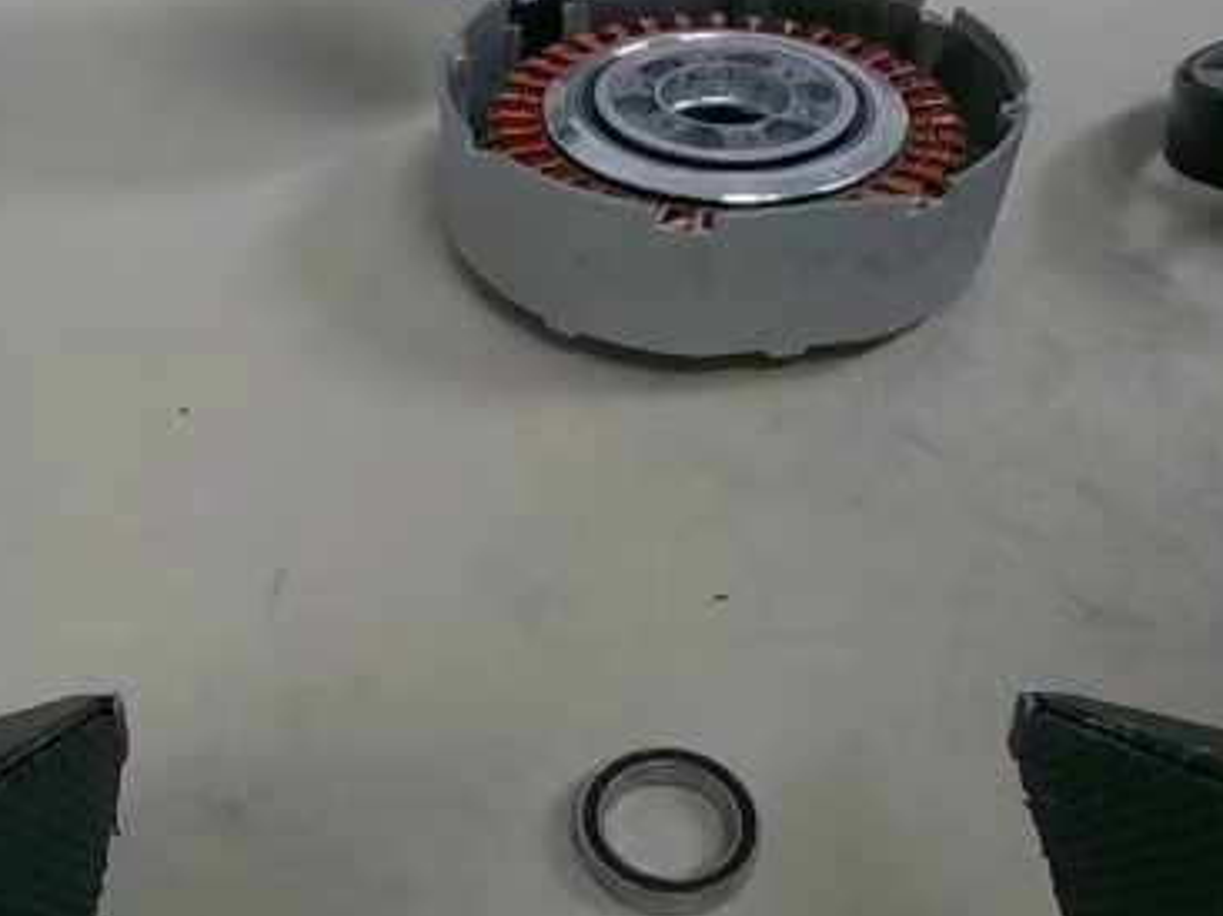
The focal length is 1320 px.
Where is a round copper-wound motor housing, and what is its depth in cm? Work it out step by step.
Location: (753, 162)
Edges: (443, 146), (1010, 171)
Span in the image = sqrt((1010 - 443)**2 + (171 - 146)**2) = 568 px
Actual span ~ 8.6 cm
Depth = focal length * actual span / span in the image = 1320 * 8.6 / 568 = 20.0 cm
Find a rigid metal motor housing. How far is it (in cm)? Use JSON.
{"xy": [613, 269], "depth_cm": 19.1}
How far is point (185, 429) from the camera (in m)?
0.20
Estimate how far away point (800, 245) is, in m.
0.18
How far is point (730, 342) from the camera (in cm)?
19.6
